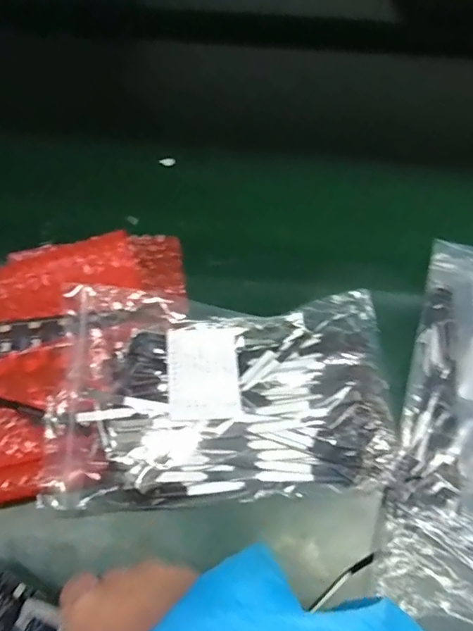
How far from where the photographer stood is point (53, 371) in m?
0.367

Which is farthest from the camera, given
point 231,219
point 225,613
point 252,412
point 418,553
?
point 231,219

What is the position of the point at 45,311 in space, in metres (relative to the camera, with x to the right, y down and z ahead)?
(-0.148, -0.003, 0.394)

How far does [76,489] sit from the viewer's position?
330mm

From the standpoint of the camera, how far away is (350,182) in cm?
58.8

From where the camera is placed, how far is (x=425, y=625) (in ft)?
0.962

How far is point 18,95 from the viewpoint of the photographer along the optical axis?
2.156ft

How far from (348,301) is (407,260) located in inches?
7.53

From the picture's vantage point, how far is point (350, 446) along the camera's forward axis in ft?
1.120

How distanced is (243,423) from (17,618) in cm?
17.5

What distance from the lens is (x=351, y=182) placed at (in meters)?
0.588

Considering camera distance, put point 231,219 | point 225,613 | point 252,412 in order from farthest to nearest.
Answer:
point 231,219
point 252,412
point 225,613

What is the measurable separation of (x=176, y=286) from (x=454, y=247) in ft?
0.773

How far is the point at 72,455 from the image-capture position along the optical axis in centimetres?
33.6

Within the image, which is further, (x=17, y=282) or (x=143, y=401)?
(x=17, y=282)

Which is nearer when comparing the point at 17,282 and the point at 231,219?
the point at 17,282

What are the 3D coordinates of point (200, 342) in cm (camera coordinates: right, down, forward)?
(-2.7, 2.0, 38.2)

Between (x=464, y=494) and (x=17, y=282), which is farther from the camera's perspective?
(x=17, y=282)

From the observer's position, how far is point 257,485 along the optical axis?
1.122 feet

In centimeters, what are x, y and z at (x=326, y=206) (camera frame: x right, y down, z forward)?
(10.2, -12.4, 57.8)

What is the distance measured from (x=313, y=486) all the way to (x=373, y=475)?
1.59 inches

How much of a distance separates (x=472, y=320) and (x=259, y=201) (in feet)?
0.900

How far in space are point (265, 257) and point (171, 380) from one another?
240 mm
